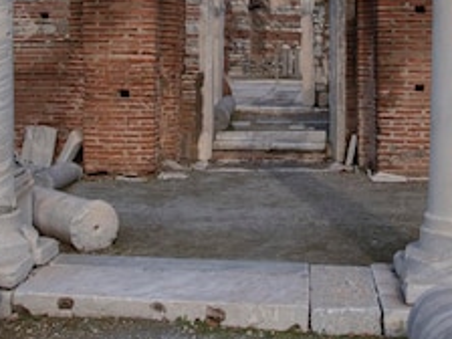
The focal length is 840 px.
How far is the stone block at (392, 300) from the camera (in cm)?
439.1
